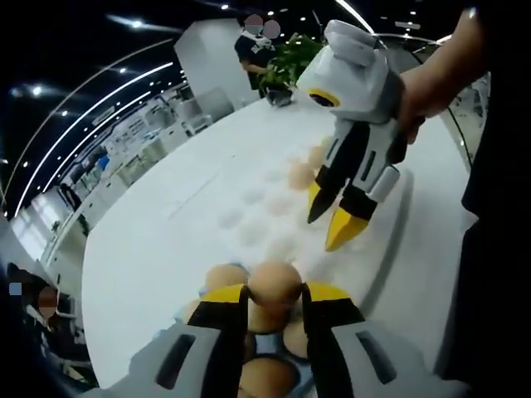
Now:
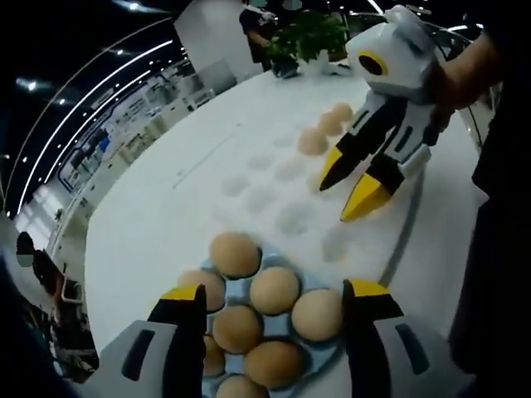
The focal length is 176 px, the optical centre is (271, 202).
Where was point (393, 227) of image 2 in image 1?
[376, 254]
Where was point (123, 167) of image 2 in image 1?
[121, 188]
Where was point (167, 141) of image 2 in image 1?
[164, 168]
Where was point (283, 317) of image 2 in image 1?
[274, 336]
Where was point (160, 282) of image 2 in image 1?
[159, 305]
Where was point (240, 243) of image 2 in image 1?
[235, 274]
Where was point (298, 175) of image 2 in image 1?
[288, 209]
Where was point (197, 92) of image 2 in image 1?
[195, 117]
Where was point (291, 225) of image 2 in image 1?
[281, 256]
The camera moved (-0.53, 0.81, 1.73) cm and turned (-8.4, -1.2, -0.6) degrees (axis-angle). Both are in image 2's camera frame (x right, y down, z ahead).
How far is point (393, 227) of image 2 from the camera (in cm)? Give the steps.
Match in image 1: (376, 254)
Lens distortion: too large to triangulate
Depth by eye ~ 13.0 cm
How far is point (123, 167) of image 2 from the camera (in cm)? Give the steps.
Match in image 1: (121, 188)
Lens distortion: too large to triangulate
Depth by eye ~ 176.5 cm
